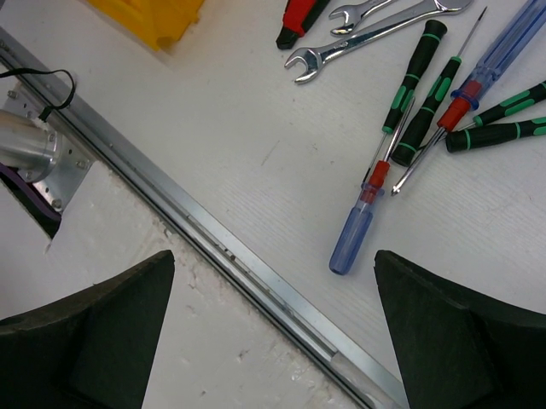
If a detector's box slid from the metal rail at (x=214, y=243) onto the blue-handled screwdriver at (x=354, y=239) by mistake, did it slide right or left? Right
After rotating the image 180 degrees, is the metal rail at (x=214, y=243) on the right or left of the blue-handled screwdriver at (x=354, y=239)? Right
